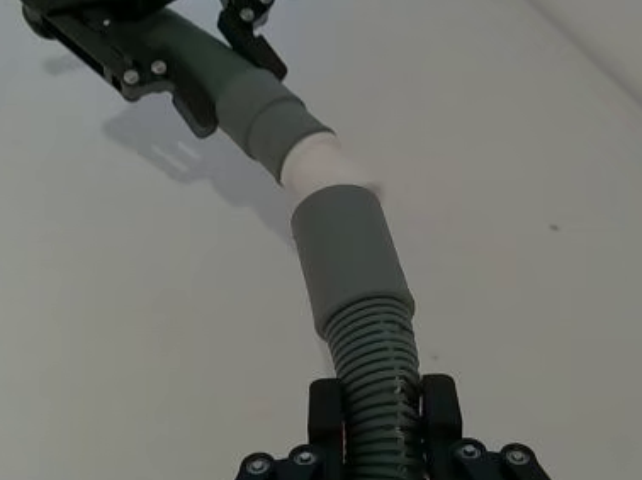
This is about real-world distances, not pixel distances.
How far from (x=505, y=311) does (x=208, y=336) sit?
5.40 inches

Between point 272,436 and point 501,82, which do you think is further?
point 501,82

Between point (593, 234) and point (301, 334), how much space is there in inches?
6.25

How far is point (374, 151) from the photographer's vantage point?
37.8cm

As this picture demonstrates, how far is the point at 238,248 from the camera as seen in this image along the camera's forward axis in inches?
12.87

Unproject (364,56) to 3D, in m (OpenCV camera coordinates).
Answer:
(0.028, -0.117, 0.431)

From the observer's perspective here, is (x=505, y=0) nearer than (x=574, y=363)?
No

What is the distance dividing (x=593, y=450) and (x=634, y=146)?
187mm

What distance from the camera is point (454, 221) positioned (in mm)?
344

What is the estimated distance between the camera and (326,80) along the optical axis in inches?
16.45

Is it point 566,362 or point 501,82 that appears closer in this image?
point 566,362

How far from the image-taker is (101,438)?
269 millimetres

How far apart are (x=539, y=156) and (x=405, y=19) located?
0.484ft

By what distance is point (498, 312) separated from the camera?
0.31 m

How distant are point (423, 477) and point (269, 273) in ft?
0.60

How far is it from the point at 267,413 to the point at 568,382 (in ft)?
0.43

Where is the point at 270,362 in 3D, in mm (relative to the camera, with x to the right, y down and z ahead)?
(-21, 53, 289)

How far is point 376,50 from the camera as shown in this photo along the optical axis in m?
0.43

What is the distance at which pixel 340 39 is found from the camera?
1.454 feet

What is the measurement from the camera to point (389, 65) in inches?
16.75

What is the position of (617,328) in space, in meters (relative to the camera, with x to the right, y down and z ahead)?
(0.137, 0.041, 0.301)
